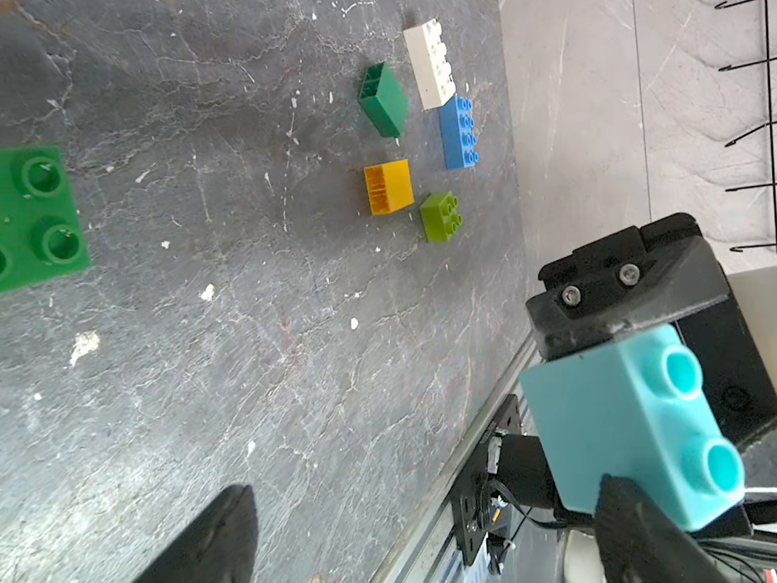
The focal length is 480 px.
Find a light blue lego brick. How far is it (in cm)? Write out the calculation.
Location: (616, 400)
Edge pixels: (552, 470), (711, 413)
Apparent size = √((711 - 552)² + (470 - 413)²) = 169 px
Physical size ≈ 3.5 cm
Depth = focal length · physical size / apparent size = 480 · 3.5 / 169 = 9.9 cm
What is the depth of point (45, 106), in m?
0.16
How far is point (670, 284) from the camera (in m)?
0.13
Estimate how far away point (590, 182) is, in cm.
72.3
